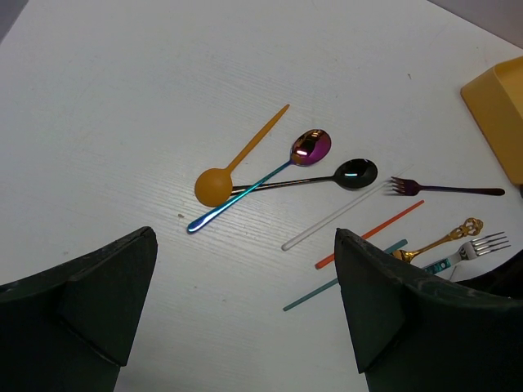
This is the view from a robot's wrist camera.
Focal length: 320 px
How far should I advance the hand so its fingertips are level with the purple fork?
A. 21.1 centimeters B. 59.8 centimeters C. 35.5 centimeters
A
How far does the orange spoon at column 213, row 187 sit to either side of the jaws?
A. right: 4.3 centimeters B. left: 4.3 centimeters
B
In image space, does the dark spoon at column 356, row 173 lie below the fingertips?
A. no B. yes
A
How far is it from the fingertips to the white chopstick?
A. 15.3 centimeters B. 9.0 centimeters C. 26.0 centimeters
C
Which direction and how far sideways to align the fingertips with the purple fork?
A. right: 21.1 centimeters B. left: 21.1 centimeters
A
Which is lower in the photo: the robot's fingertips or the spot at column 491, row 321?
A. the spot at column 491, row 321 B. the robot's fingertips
A
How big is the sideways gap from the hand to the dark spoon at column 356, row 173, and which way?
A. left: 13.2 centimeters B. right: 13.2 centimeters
B
